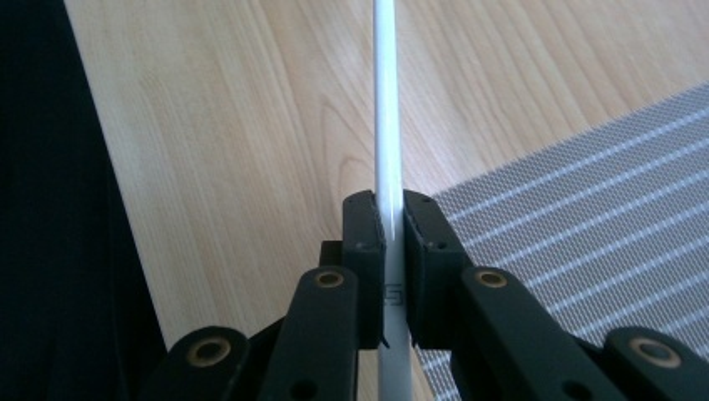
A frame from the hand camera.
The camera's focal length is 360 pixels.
(1) Please give distance of the point at column 636, row 34 from the point at column 119, row 171. (in millimetres)
Solution: It comes to 254 mm.
(2) The point at column 59, row 209 or the point at column 443, row 269, farther from camera?
Solution: The more distant is the point at column 59, row 209.
(3) Which is more close to camera, the point at column 87, row 298 or the point at column 320, row 281?
Solution: The point at column 320, row 281.
(4) Is the point at column 40, row 341 more than 100 mm from where the picture was taken? Return a boolean.
Solution: true
(5) What's the depth of the point at column 636, row 34 in this frame? (in millimetres)
Solution: It's about 177 mm away.
